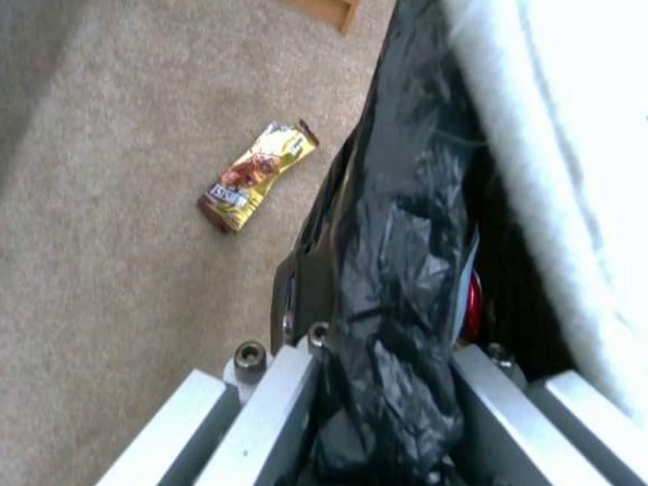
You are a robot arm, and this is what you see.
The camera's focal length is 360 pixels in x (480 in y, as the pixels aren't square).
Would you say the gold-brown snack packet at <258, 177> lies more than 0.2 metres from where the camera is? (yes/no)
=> yes
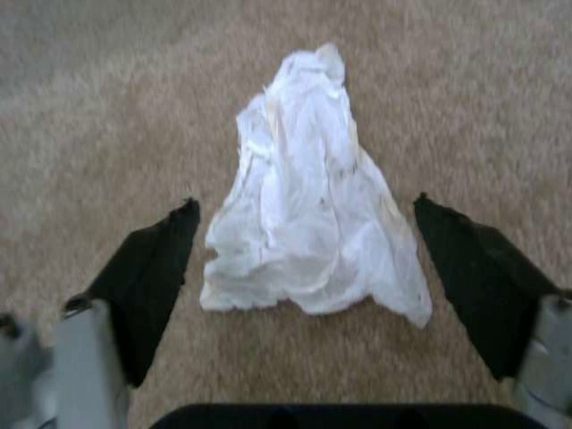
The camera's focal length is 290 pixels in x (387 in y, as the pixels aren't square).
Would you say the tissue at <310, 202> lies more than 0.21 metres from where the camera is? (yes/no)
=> no
